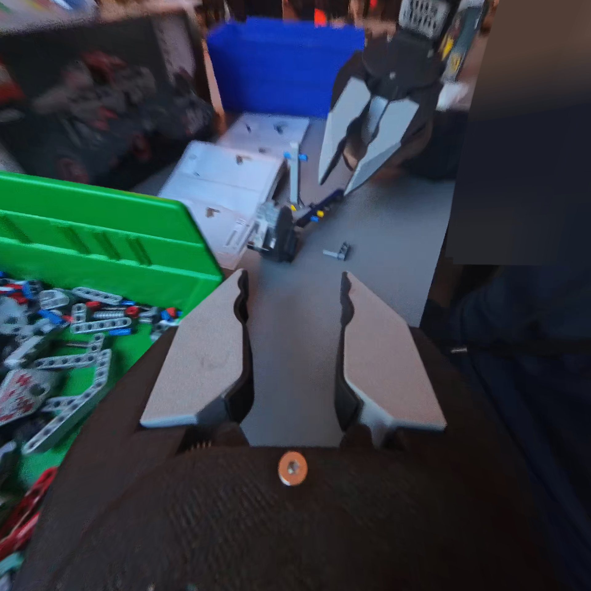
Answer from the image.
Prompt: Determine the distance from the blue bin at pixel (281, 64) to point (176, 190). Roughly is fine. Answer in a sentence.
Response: Taking depth into account, the blue bin at pixel (281, 64) and point (176, 190) are 31 cm apart.

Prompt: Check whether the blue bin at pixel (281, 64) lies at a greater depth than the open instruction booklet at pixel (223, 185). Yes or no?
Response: Yes

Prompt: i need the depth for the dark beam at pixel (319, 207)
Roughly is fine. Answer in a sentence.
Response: From where the picture was taken, the dark beam at pixel (319, 207) is about 28 cm away.

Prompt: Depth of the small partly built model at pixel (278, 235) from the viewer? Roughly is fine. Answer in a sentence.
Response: Seen from the camera, the small partly built model at pixel (278, 235) lies at a depth of 23 cm.

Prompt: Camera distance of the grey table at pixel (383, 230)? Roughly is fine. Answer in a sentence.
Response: Looking through the camera, the grey table at pixel (383, 230) is about 29 cm away.

